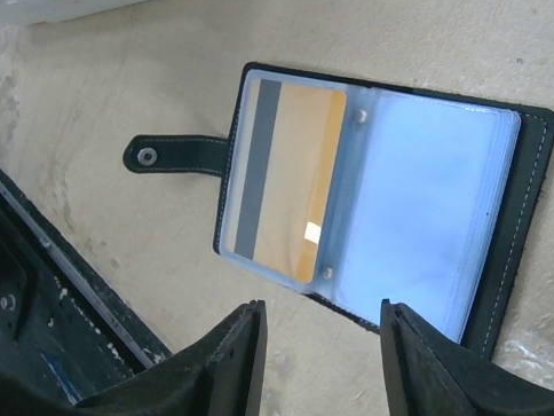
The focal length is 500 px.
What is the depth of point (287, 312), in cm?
25.1
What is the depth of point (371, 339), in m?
0.222
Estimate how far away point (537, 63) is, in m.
0.178
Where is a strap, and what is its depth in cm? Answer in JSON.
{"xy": [158, 154], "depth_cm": 26.8}
